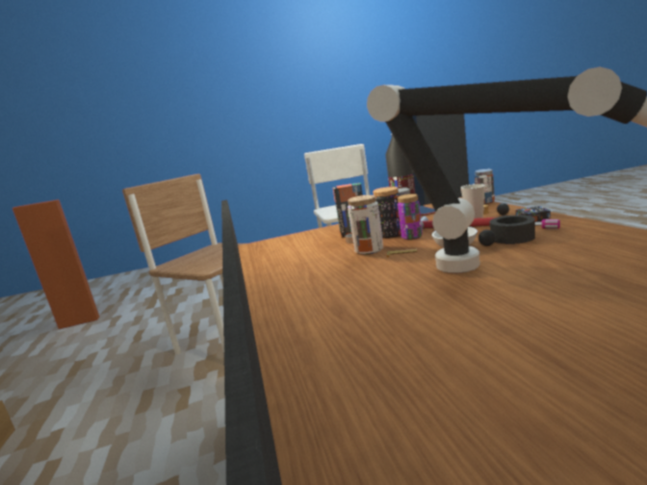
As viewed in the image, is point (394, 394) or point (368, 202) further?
point (368, 202)

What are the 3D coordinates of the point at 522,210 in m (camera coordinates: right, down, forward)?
(0.591, -0.097, 1.149)

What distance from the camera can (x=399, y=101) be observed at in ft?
2.668

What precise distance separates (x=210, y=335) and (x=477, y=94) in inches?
76.25

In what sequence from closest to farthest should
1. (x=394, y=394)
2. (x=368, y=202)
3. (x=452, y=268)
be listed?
1. (x=394, y=394)
2. (x=452, y=268)
3. (x=368, y=202)

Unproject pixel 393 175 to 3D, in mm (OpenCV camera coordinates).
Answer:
(242, -230, 1364)

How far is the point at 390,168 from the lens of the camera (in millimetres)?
1365

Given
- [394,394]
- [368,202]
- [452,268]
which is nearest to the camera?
[394,394]

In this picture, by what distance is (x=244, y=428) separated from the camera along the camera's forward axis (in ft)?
0.830

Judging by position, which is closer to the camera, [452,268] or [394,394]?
[394,394]

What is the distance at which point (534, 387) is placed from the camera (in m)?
0.469

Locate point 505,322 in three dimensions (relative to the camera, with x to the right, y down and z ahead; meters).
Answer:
(0.293, 0.128, 0.622)

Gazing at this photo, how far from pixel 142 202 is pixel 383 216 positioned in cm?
127.6

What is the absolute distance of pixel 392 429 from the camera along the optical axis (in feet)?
1.479

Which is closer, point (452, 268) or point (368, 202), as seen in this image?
point (452, 268)

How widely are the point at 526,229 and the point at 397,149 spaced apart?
53.6cm

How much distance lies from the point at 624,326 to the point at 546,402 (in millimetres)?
221

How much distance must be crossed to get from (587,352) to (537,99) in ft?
1.380

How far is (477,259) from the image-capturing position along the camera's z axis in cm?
85.1

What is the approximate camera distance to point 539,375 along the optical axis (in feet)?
1.597

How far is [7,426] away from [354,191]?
4.512 feet

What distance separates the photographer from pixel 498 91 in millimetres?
697

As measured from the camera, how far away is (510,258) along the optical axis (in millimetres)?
882
